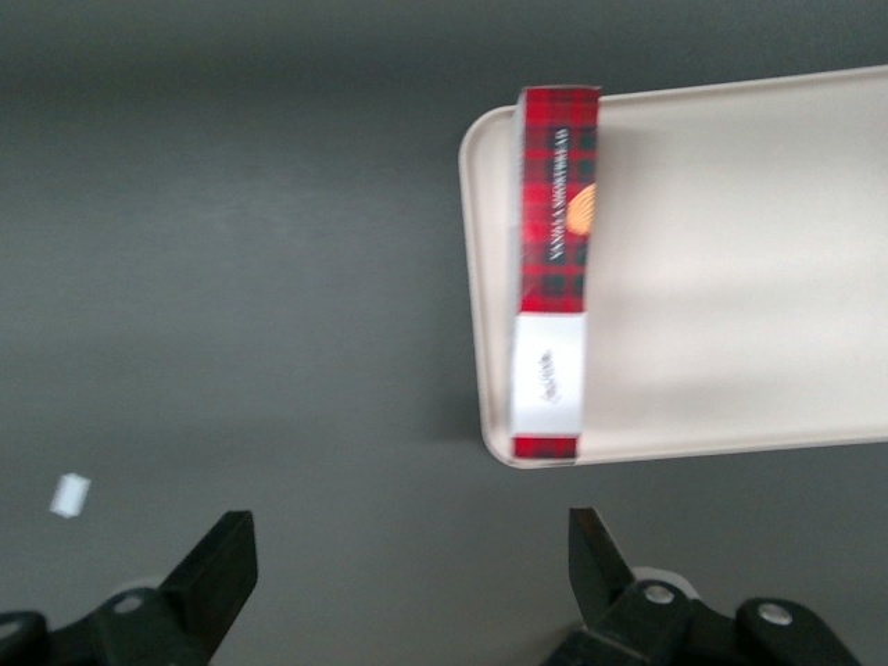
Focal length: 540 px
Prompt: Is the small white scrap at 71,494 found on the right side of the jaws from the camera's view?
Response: No

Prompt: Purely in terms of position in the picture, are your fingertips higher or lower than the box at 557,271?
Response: In the picture, the fingertips appear lower than the box at 557,271.

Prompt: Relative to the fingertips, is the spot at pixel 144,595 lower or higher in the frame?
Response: The spot at pixel 144,595 is lower in the frame.

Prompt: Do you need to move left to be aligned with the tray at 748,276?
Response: No

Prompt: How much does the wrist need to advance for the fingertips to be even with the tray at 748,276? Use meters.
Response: Still 0.246 m.

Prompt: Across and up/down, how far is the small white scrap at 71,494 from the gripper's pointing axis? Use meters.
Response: It's 0.307 m to the left and 0.126 m down.

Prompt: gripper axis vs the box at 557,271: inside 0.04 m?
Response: No

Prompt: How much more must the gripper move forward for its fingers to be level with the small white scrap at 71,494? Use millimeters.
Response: Around 276 mm to go.

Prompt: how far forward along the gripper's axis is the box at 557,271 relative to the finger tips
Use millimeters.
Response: Close to 151 mm.

